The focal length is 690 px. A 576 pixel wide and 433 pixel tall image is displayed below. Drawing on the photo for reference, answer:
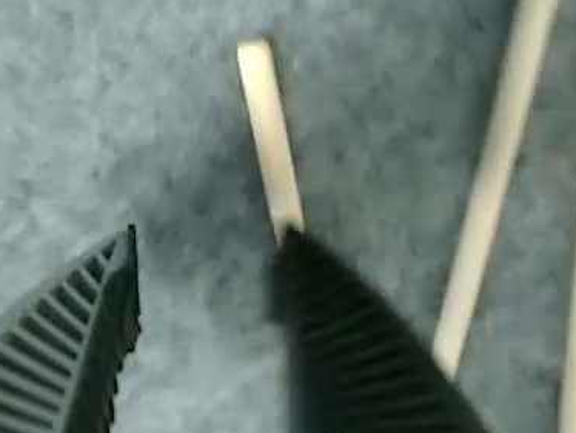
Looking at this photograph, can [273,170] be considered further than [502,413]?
No

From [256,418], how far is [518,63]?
0.089 metres

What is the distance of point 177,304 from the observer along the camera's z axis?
0.138m

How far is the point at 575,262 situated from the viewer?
152 millimetres

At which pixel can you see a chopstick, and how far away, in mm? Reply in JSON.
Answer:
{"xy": [257, 130], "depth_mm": 125}

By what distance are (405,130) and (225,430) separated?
2.92 inches

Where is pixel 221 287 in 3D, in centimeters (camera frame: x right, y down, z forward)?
(-1.3, 1.4, 13.9)

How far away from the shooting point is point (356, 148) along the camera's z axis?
0.133m

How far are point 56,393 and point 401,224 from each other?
3.02 inches

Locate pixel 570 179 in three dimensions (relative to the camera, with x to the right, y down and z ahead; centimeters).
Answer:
(5.5, -0.8, 14.4)

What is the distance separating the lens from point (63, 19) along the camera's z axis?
0.113 metres

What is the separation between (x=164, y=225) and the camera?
0.431 ft

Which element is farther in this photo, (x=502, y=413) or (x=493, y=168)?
(x=502, y=413)

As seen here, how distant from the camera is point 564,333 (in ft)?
0.521

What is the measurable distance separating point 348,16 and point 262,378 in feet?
0.249

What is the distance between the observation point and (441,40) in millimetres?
128

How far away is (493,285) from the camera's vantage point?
0.151m
